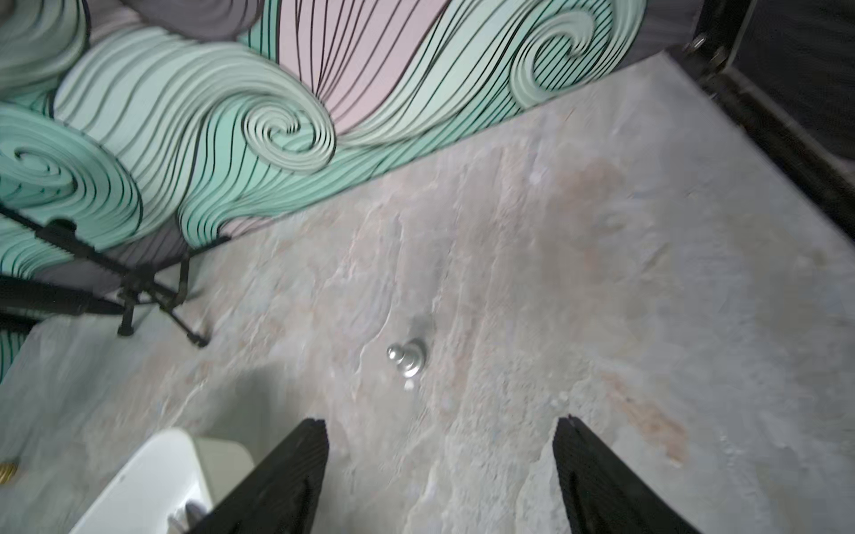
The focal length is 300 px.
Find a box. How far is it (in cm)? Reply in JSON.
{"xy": [153, 476], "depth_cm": 27.9}
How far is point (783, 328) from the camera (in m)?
0.189
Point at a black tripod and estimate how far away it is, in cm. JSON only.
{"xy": [148, 286], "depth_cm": 37.9}
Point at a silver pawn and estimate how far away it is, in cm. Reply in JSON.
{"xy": [407, 358], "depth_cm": 25.0}
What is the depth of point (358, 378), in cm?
27.7
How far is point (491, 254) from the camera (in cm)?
28.1
